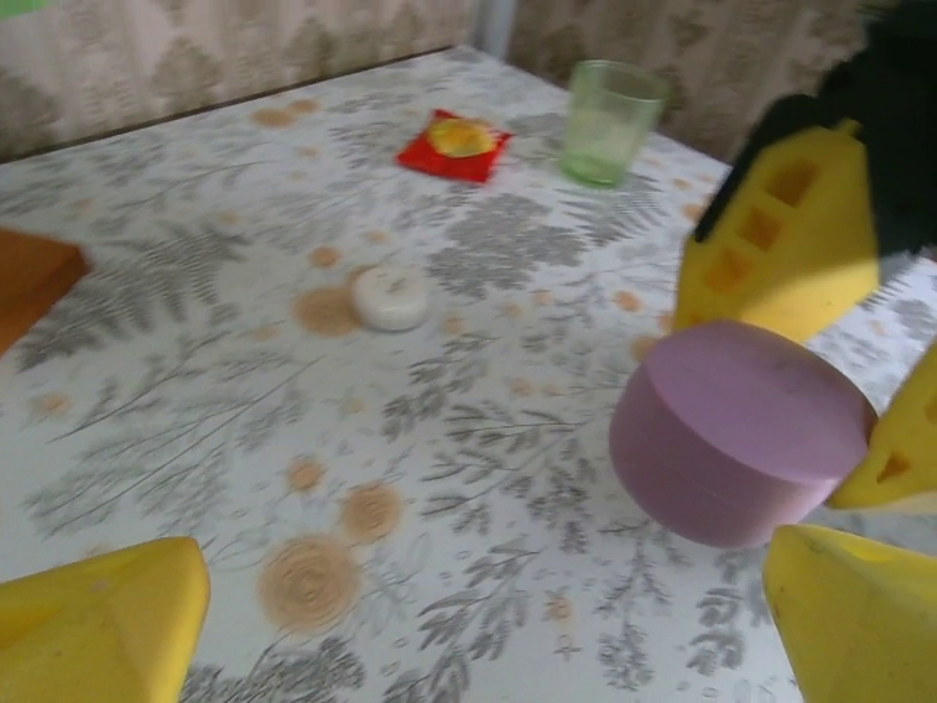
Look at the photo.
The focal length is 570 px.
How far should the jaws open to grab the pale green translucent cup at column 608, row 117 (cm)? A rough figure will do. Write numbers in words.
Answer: seven centimetres
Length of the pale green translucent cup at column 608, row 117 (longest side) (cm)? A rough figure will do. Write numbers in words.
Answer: eleven centimetres
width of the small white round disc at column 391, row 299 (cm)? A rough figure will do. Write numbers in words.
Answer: five centimetres
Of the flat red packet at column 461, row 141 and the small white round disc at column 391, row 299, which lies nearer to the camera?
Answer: the small white round disc
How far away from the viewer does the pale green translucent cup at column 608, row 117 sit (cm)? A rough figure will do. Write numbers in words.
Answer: forty-eight centimetres
